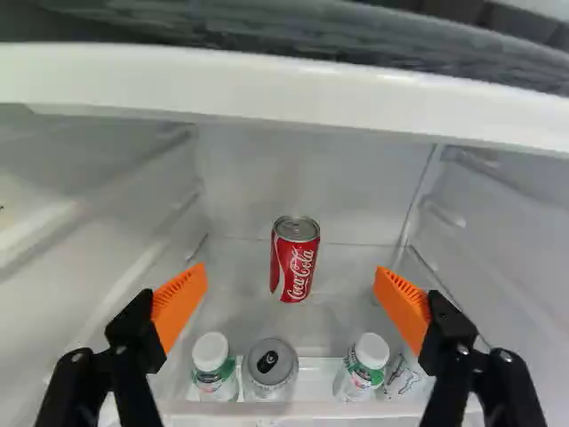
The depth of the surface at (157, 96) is 2.4 inches.
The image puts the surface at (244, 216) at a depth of 15.1 inches.
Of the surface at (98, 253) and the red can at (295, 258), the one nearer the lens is the surface at (98, 253).
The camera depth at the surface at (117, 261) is 7.1 inches.
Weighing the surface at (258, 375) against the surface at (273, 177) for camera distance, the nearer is the surface at (258, 375).
